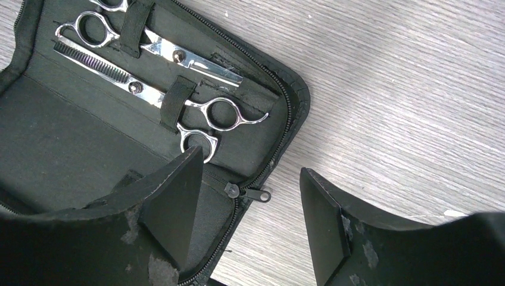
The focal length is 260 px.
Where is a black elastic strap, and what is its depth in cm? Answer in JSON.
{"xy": [181, 90], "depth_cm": 18.8}
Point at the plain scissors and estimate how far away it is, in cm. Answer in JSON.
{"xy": [162, 47], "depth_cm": 18.1}
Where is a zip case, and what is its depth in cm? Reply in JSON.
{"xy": [90, 139], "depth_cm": 20.0}
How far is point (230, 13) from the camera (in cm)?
17.7
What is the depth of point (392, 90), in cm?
17.4
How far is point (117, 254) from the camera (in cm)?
6.1
